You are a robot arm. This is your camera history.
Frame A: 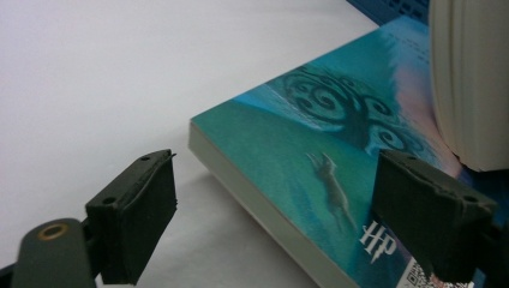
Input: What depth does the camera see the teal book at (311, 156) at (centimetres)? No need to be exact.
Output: 11 cm
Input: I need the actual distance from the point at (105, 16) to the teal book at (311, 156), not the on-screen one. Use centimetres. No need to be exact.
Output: 23 cm
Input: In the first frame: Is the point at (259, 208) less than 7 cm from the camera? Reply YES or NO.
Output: NO
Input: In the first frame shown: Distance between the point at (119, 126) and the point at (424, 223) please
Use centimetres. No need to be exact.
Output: 16 cm
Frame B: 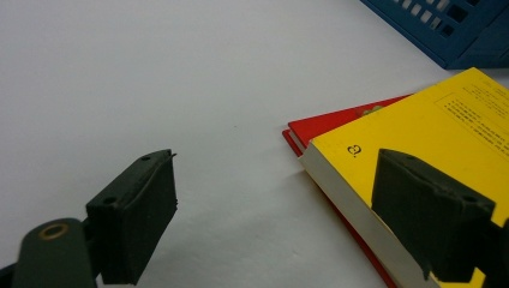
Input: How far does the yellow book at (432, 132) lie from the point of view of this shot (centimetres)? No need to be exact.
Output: 16 cm
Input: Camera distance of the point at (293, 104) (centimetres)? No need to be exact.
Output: 19 cm
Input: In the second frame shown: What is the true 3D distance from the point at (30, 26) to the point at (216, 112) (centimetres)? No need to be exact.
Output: 14 cm
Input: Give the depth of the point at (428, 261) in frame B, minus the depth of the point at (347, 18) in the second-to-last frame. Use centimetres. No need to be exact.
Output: -27 cm
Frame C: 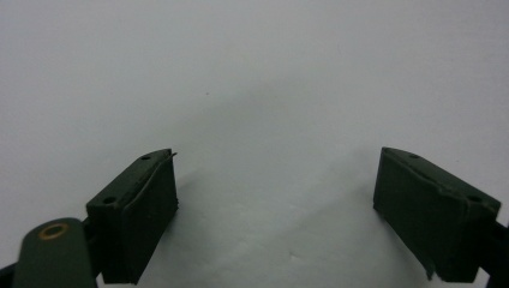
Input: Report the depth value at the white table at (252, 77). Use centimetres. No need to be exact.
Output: 13 cm
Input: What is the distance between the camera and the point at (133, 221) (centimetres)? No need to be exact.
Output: 6 cm
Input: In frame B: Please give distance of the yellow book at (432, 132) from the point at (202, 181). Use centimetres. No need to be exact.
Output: 15 cm
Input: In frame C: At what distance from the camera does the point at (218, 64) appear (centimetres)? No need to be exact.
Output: 14 cm
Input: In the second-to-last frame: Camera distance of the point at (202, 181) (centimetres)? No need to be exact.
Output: 14 cm
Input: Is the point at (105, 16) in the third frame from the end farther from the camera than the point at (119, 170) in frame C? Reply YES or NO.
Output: YES
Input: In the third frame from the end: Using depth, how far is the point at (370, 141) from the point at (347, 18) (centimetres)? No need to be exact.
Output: 28 cm
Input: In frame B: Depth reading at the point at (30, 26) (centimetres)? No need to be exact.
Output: 18 cm
